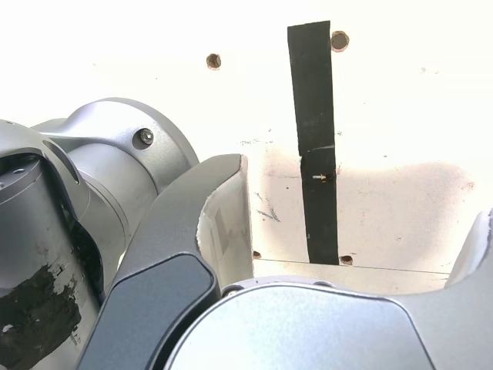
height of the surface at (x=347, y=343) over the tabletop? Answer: It's 12.9 cm up.
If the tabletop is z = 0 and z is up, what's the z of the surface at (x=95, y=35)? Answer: Its height is 0.0 cm.
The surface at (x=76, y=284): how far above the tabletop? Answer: It's 9.3 cm up.
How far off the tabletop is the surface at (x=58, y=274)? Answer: It's 9.7 cm up.
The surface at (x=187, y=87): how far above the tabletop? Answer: It's 0.0 cm up.
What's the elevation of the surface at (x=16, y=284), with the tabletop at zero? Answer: It's 11.0 cm up.
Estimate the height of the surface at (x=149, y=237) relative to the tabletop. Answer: Its height is 10.9 cm.
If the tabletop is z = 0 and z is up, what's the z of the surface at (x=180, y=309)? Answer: Its height is 12.6 cm.
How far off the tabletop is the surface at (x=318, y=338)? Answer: It's 12.9 cm up.
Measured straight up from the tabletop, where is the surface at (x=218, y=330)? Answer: Its height is 13.1 cm.
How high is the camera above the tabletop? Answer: The camera is at 16.2 cm.
